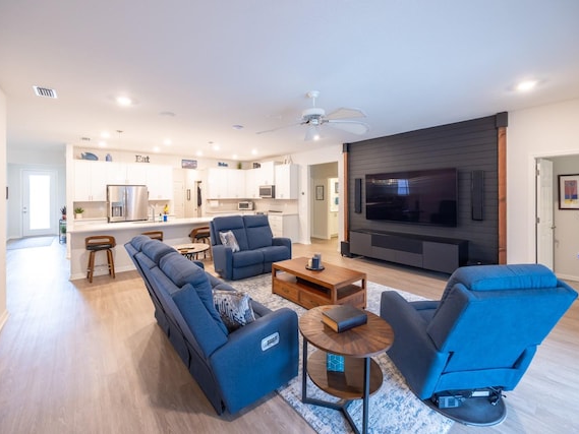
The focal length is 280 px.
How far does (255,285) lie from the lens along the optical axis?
4.43 meters

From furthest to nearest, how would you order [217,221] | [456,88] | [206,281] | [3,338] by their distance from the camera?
[217,221] > [456,88] > [3,338] > [206,281]

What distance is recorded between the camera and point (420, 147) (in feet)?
18.2

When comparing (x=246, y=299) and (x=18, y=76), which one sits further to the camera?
(x=18, y=76)

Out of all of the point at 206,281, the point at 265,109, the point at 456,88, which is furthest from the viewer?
the point at 265,109

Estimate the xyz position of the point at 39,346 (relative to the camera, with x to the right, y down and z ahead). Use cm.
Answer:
(-238, 123, 268)

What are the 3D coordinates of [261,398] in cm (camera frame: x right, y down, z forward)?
(-20, 128, 198)

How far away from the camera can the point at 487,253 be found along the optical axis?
474 cm

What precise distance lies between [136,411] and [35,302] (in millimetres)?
3089

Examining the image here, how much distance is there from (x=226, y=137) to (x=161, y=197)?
2959 mm

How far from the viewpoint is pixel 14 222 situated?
9.40 metres

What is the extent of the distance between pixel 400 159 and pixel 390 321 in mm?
4456

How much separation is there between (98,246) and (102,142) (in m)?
2.97

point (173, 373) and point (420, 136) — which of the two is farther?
point (420, 136)

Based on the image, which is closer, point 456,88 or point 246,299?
point 246,299

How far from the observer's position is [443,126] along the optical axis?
205 inches

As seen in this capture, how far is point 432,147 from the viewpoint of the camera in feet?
17.6

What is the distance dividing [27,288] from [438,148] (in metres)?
7.34

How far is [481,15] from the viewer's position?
6.91 ft

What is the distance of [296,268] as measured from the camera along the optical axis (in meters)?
3.78

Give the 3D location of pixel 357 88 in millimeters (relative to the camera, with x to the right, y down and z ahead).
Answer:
(828, -1560, 3442)

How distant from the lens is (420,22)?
2.18 metres

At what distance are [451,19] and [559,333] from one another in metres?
3.19
